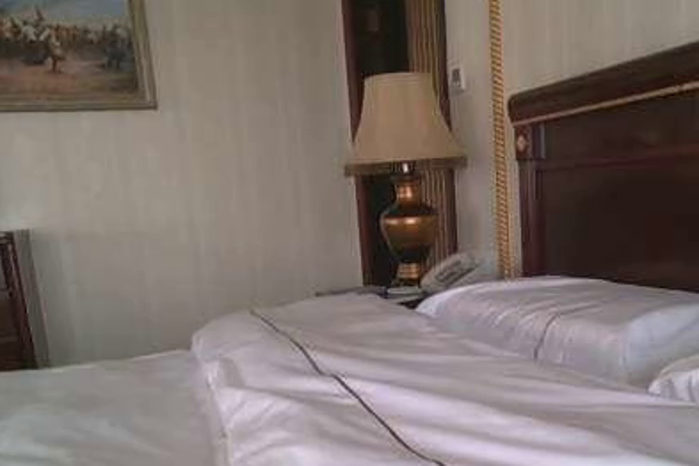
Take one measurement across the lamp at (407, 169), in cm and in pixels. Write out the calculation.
True span ~ 57.4 cm
Opposite edges: (368, 79), (435, 232)
Span in the image = sqrt((435 - 368)**2 + (232 - 79)**2) = 167 px
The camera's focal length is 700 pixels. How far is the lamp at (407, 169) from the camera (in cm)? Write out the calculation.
Depth = focal length * true span / span in the image = 700 * 57.4 / 167 = 240.6 cm
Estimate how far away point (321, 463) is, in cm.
73.3
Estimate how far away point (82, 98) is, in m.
3.132
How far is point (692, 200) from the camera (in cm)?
150.6
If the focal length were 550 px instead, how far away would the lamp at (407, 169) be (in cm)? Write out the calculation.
Depth = focal length * true span / span in the image = 550 * 57.4 / 167 = 189.0 cm
